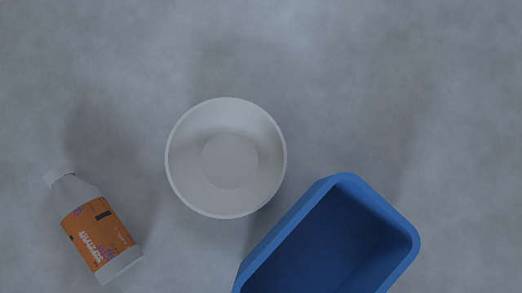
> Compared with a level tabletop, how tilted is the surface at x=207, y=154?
0°.
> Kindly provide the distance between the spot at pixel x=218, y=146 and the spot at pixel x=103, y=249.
0.168 m.
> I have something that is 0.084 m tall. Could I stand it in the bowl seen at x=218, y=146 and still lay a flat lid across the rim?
No.
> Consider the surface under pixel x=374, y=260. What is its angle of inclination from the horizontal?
90°.
